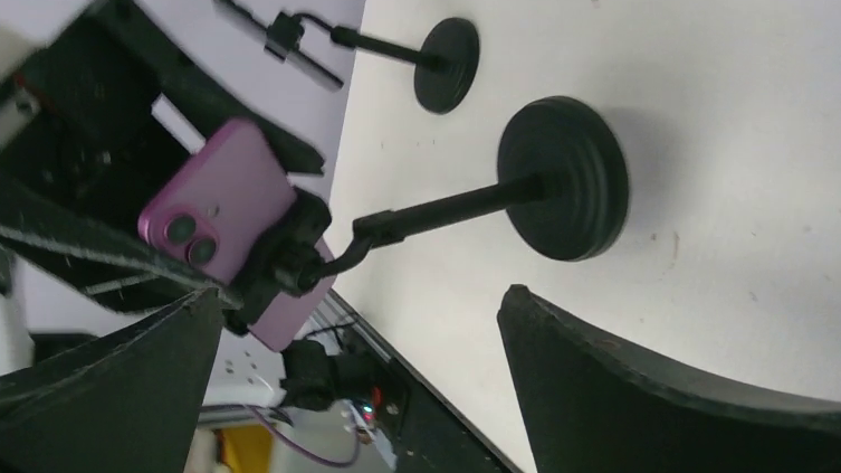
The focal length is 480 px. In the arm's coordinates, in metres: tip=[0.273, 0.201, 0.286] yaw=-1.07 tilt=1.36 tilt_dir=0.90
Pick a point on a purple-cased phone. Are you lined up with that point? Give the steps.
Purple-cased phone: at (223, 199)
Going straight down, the gripper lands at: (777, 319)
Offset right in the picture ≈ -0.083 m
Offset up in the picture ≈ 0.051 m
Picture right, in the arm's axes = (cos(yaw), sin(yaw)) = (cos(-1.07), sin(-1.07)) = (0.480, -0.877)
Picture up, in the arm's axes = (-sin(yaw), cos(yaw)) = (0.877, 0.480)
Move = offset right × picture right + offset up × picture up = -0.083 × (0.480, -0.877) + 0.051 × (0.877, 0.480) = (0.005, 0.097) m
Goal = tip + move = (0.273, 0.201) + (0.005, 0.097) = (0.278, 0.298) m
Distance to move = √(0.005² + 0.097²) = 0.097 m
Lined up (within 0.02 m)? 0.097 ≥ 0.02, so no
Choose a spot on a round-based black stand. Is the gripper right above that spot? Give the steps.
Round-based black stand: at (560, 143)
Going straight down, the gripper lands at: (777, 319)
Offset right in the picture ≈ -0.057 m
Offset up in the picture ≈ 0.111 m
Picture right, in the arm's axes = (cos(yaw), sin(yaw)) = (cos(-1.07), sin(-1.07)) = (0.480, -0.877)
Picture up, in the arm's axes = (-sin(yaw), cos(yaw)) = (0.877, 0.480)
Move = offset right × picture right + offset up × picture up = -0.057 × (0.480, -0.877) + 0.111 × (0.877, 0.480) = (0.070, 0.103) m
Goal = tip + move = (0.273, 0.201) + (0.070, 0.103) = (0.343, 0.304) m
Distance to move = √(0.070² + 0.103²) = 0.125 m
Lined up (within 0.02 m)? 0.125 ≥ 0.02, so no
